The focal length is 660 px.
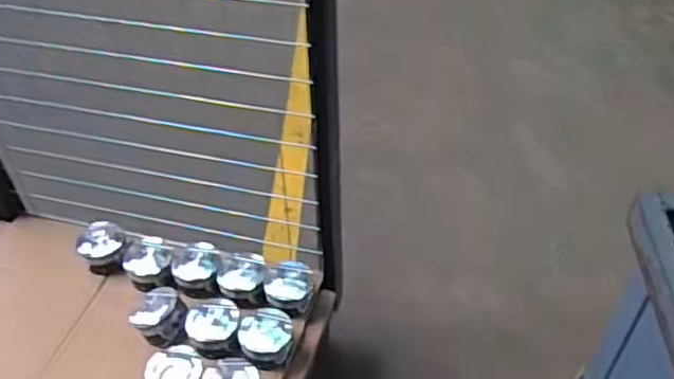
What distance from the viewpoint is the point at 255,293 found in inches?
44.71

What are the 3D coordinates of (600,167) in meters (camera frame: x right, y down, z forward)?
(0.735, -0.059, 1.809)

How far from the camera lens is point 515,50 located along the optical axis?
7.096ft

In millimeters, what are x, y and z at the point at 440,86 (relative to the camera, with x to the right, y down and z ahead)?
(273, -267, 1726)

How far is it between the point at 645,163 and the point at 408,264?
2.571ft

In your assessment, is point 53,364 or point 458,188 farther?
point 458,188

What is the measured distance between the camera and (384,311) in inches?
55.62

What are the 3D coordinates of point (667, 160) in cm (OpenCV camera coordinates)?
(88.3, -7.7, 172.8)

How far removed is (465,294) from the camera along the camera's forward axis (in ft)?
4.71

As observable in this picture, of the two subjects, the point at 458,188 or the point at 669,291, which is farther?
the point at 458,188

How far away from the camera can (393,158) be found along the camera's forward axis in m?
1.66

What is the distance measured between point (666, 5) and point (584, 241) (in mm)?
1204

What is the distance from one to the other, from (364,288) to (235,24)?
65.2 cm

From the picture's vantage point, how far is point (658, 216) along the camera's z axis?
24.29 inches

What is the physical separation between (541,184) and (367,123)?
46.8cm

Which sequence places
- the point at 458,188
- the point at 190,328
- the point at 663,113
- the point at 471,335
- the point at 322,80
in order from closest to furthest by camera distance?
1. the point at 322,80
2. the point at 190,328
3. the point at 471,335
4. the point at 458,188
5. the point at 663,113

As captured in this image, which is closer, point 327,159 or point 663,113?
point 327,159

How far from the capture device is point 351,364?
4.469 ft

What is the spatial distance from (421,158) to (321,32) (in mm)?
848

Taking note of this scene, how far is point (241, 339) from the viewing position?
41.33 inches

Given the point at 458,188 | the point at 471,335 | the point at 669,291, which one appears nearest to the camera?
the point at 669,291

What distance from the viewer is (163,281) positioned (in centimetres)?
119.0

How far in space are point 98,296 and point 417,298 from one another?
649mm
